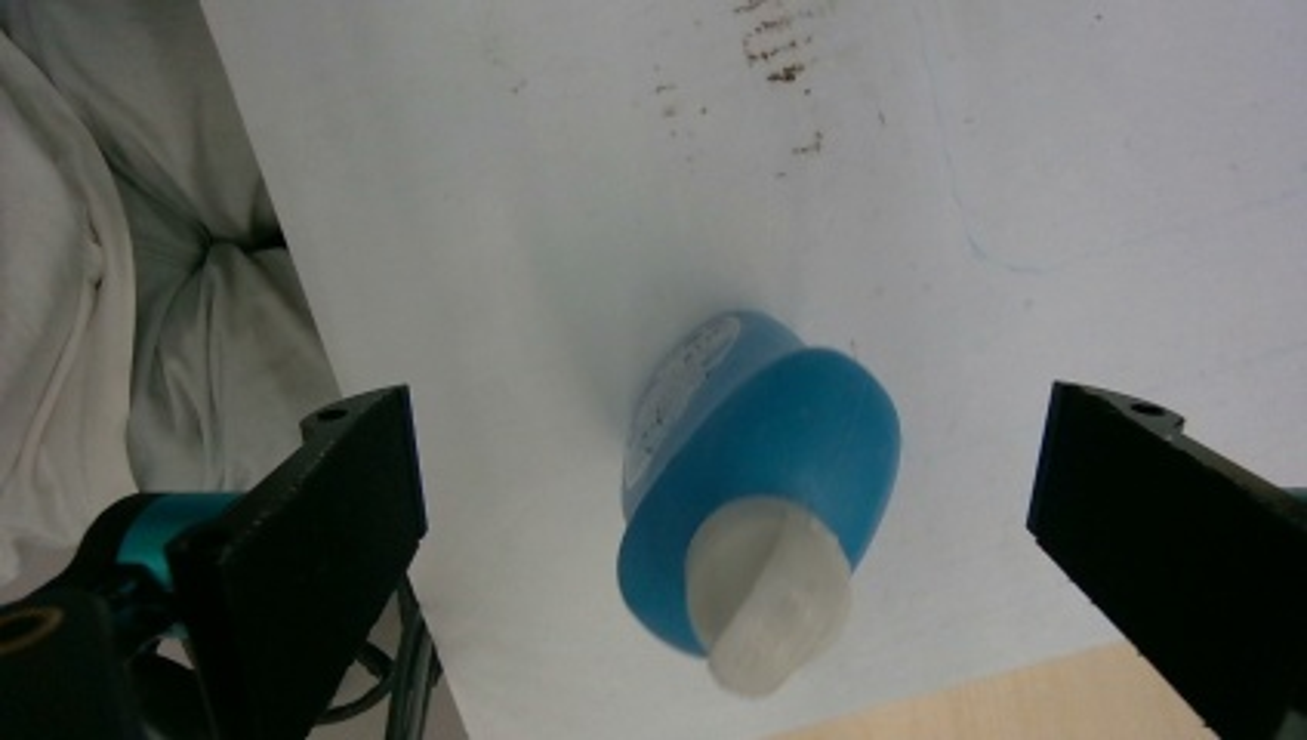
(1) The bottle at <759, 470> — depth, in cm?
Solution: 15.1 centimeters
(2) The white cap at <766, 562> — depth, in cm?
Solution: 13.6 centimeters
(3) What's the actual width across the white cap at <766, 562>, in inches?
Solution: 1.3 inches
